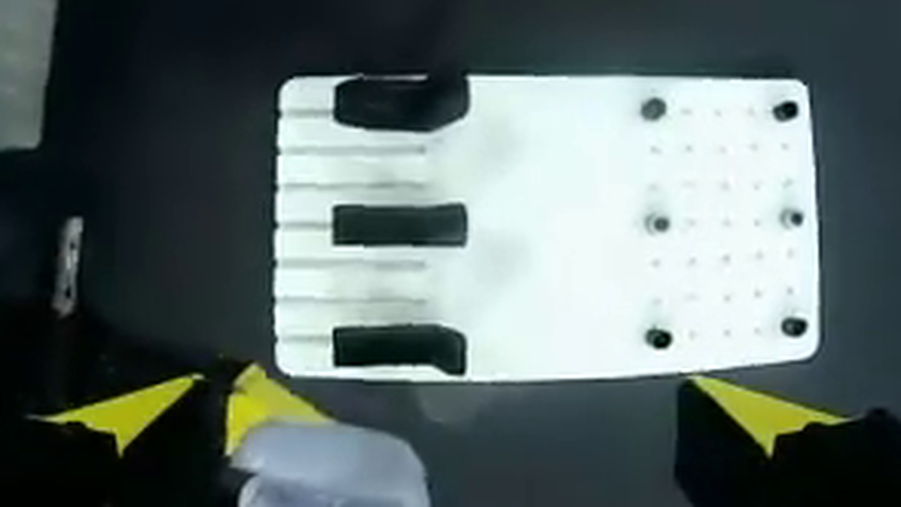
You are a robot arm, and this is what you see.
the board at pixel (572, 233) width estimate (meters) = 0.157
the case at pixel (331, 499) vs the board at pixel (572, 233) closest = case
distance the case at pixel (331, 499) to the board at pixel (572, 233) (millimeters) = 207
